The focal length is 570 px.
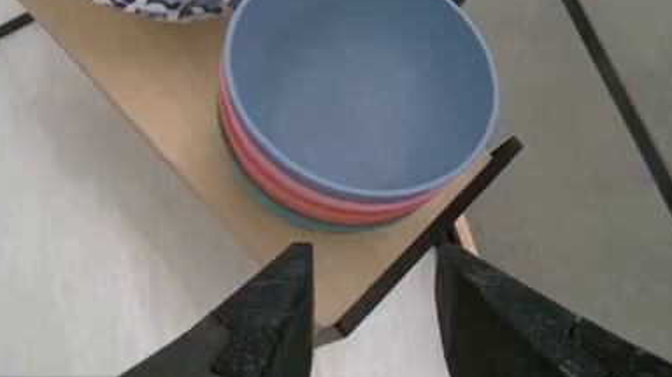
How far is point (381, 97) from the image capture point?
13.76 inches

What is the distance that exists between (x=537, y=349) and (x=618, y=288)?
1.791 metres

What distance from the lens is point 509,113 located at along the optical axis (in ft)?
5.853

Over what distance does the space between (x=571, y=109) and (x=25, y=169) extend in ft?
5.721

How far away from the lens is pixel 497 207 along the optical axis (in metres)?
1.640

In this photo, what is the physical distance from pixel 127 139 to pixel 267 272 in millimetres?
484

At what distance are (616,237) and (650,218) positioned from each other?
0.161m

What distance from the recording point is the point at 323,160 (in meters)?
0.337

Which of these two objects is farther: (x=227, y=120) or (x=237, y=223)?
(x=237, y=223)

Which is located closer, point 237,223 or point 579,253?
point 237,223

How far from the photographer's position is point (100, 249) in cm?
48.9

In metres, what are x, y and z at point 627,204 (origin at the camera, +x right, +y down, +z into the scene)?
(0.910, 0.048, 1.775)

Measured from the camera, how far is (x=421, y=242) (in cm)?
39.9

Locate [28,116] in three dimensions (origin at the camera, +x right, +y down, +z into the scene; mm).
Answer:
(-282, -66, 510)

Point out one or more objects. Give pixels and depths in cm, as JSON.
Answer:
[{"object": "plain bowls", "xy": [353, 83], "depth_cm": 35.1}]

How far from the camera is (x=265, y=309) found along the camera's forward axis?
0.252 feet

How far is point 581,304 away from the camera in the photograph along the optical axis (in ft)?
5.231

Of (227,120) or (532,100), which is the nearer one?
(227,120)
